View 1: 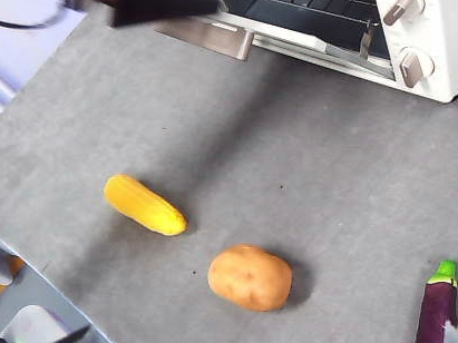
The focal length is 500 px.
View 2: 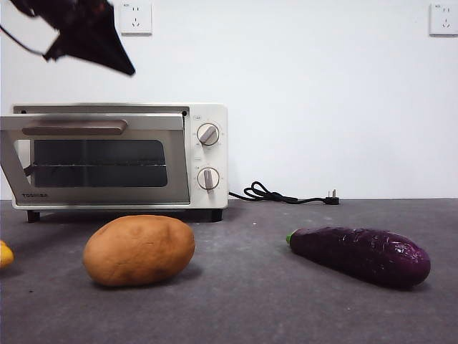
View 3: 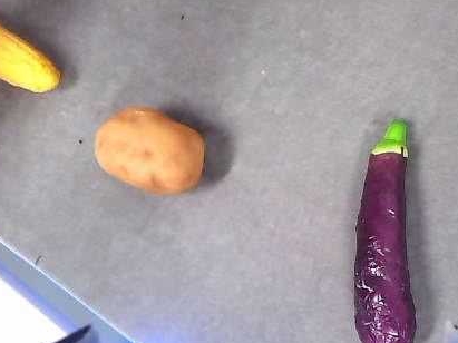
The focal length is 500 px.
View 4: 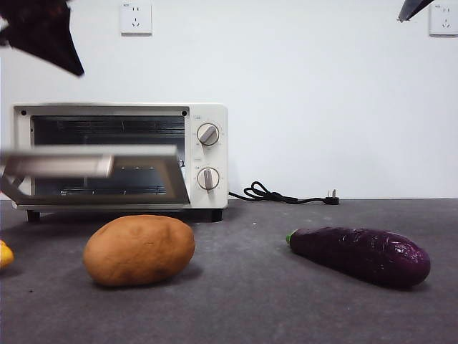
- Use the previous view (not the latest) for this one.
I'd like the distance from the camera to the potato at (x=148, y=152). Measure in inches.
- Looks like 14.5 in.
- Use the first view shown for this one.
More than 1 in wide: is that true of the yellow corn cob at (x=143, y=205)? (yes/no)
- yes
